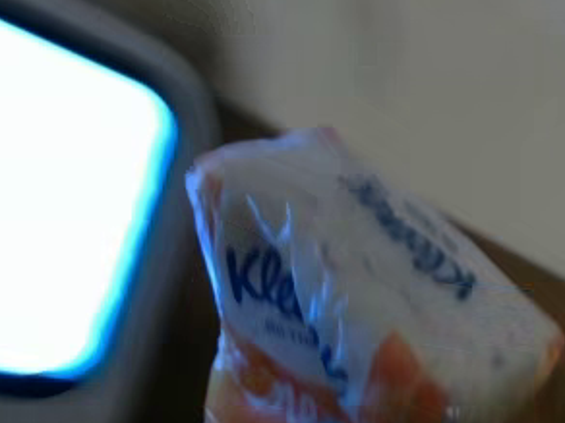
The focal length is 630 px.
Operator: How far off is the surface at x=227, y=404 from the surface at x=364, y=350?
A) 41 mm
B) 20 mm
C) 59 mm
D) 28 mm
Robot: A
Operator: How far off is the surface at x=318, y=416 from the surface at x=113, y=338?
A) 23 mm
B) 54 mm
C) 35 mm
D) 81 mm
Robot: D
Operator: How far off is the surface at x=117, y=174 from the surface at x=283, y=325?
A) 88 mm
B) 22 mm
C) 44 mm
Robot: A
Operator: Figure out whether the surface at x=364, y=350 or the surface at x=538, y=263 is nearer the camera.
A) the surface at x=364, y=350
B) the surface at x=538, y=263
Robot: A
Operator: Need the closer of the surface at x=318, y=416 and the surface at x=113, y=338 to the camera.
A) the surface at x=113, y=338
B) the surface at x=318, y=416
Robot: B
